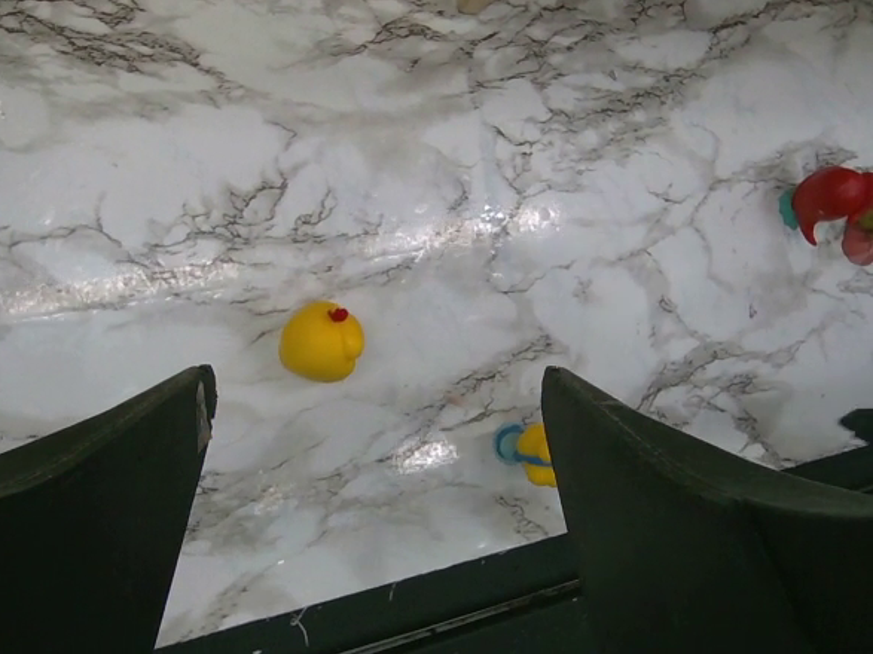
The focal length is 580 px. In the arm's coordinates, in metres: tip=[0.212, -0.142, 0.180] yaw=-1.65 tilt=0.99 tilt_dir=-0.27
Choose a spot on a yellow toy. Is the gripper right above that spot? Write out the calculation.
Yellow toy: at (323, 339)
Spot straight below the gripper: (314, 375)
Gap right in the picture ≈ 0.003 m
Gap up in the picture ≈ 0.016 m
Picture right, in the arm's axes = (cos(yaw), sin(yaw)) = (cos(-1.65), sin(-1.65)) = (-0.079, -0.997)
Picture up, in the arm's axes = (-sin(yaw), cos(yaw)) = (0.997, -0.079)
Move = gap right * picture right + gap up * picture up = 0.003 * (-0.079, -0.997) + 0.016 * (0.997, -0.079) = (0.016, -0.004) m
Goal = tip + move = (0.212, -0.142) + (0.016, -0.004) = (0.228, -0.146) m
Distance to move = sqrt(0.016^2 + (-0.004)^2) = 0.016 m
Lined up (within 0.02 m)? 0.016 < 0.02, so yes
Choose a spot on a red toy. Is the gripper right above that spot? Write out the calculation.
Red toy: at (835, 192)
Spot straight below the gripper: (314, 375)
Gap right in the picture ≈ 0.323 m
Gap up in the picture ≈ 0.109 m
Picture right, in the arm's axes = (cos(yaw), sin(yaw)) = (cos(-1.65), sin(-1.65)) = (-0.079, -0.997)
Picture up, in the arm's axes = (-sin(yaw), cos(yaw)) = (0.997, -0.079)
Move = gap right * picture right + gap up * picture up = 0.323 * (-0.079, -0.997) + 0.109 * (0.997, -0.079) = (0.083, -0.331) m
Goal = tip + move = (0.212, -0.142) + (0.083, -0.331) = (0.295, -0.473) m
Distance to move = sqrt(0.083^2 + (-0.331)^2) = 0.341 m
Lined up (within 0.02 m)? 0.341 >= 0.02, so no
